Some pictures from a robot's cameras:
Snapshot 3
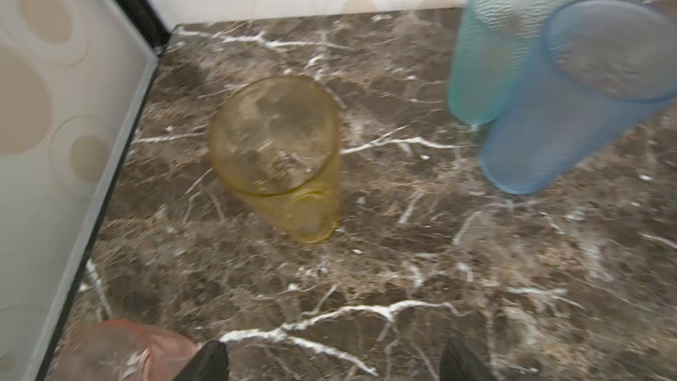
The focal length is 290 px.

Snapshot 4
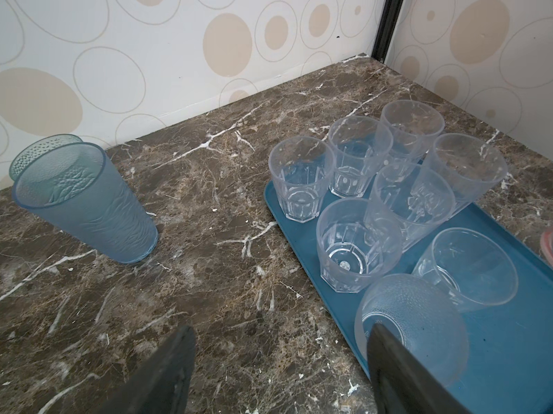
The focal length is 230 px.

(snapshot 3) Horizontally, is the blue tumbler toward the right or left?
right
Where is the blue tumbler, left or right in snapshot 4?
left
